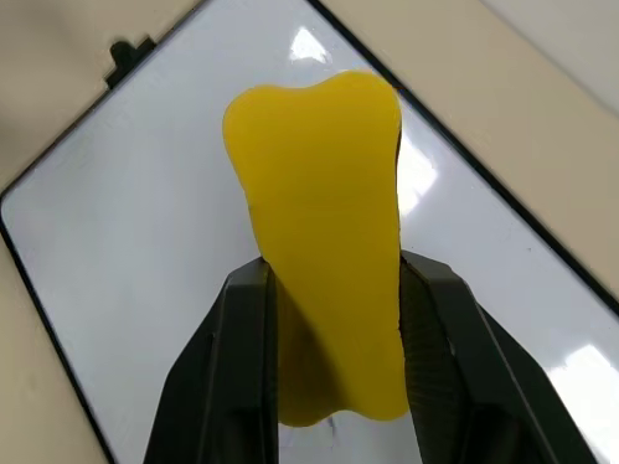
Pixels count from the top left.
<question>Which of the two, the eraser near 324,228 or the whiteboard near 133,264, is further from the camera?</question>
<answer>The whiteboard.</answer>
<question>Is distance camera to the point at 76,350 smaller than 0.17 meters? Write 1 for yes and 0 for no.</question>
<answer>0</answer>
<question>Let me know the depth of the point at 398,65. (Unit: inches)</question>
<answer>8.3 inches.</answer>
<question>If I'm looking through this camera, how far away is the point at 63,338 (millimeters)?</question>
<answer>229 millimeters.</answer>
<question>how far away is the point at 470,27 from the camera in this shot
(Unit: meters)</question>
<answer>0.209 meters.</answer>
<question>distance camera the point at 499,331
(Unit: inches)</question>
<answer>2.9 inches.</answer>
